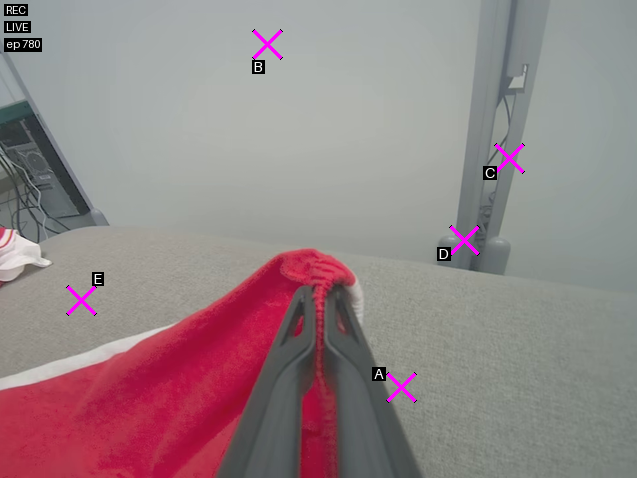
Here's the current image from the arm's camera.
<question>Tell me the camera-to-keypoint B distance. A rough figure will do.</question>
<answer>Around 21 in.</answer>
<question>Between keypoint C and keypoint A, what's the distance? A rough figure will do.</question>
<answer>Around 17 in.</answer>
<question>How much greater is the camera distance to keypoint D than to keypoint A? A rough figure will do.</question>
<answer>Around 15 in.</answer>
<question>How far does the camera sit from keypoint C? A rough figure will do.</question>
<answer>Around 19 in.</answer>
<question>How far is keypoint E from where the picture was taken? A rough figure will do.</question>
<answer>Around 13 in.</answer>
